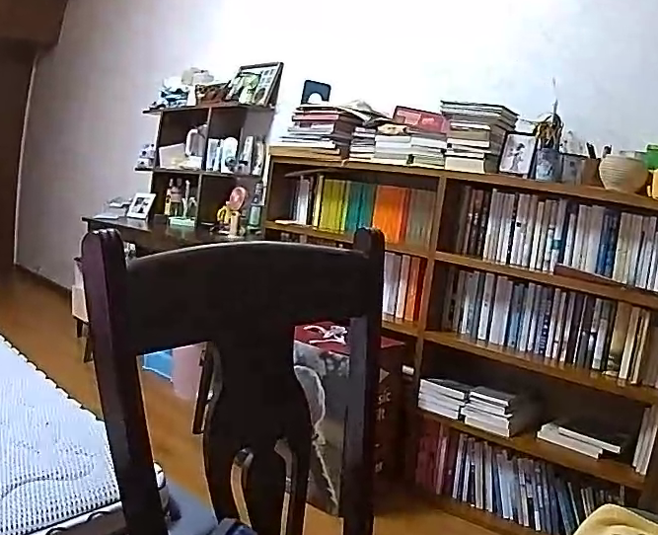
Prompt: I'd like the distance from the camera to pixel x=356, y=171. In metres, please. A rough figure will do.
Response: I'd estimate 2.23 metres.

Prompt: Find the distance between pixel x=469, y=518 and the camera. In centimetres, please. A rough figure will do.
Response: Maybe 185 centimetres.

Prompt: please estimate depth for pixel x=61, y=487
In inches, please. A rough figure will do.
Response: Pixel x=61, y=487 sits about 45 inches away.

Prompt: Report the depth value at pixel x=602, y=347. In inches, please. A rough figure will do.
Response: About 63 inches from the camera.

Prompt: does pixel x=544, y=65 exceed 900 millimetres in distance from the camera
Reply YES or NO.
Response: YES.

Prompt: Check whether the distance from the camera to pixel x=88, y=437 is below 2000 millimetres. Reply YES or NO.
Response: YES.

